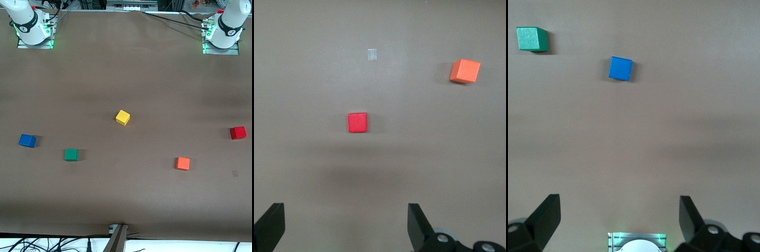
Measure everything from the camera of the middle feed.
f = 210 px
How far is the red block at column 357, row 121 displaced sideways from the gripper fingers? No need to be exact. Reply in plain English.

Roughly 3 mm right for the red block at column 357, row 121.

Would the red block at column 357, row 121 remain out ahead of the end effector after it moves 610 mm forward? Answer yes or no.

no

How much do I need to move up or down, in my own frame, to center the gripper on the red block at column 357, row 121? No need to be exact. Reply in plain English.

Moving 48 mm up aligns it.

